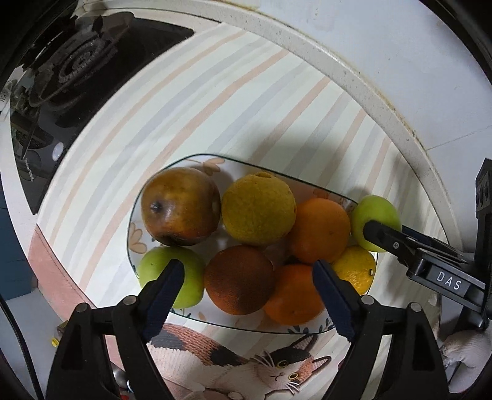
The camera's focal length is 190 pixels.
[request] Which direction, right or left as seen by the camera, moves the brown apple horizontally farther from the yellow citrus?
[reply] left
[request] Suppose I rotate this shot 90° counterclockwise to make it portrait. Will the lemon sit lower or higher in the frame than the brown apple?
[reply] higher
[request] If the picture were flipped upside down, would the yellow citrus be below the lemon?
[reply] yes
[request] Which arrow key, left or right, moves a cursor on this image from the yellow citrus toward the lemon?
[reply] right
